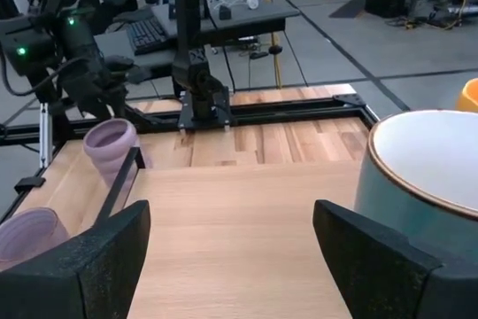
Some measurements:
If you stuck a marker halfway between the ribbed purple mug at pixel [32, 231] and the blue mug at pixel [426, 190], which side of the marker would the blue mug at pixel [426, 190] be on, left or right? Right
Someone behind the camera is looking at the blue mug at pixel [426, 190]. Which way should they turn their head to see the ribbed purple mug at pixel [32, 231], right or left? Left
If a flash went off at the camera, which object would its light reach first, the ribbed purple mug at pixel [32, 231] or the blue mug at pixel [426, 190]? The blue mug
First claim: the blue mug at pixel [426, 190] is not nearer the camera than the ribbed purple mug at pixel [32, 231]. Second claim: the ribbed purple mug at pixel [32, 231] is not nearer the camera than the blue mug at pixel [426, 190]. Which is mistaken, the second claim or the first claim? The first claim
